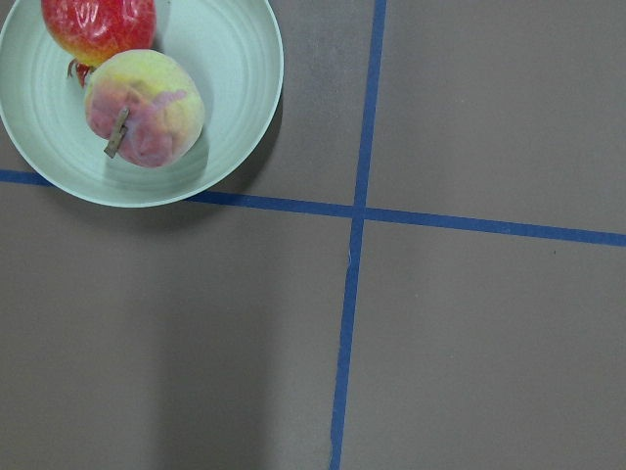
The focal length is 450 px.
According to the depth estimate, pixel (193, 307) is 0.38 m from the camera.
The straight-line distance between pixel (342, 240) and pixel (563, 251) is 0.19 m.
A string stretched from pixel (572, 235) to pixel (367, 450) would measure 0.25 m.
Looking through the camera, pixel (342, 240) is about 0.38 m away.
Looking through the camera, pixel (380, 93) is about 0.40 m away.
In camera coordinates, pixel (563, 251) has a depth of 0.39 m.
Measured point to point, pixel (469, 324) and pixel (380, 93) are 0.21 m apart.
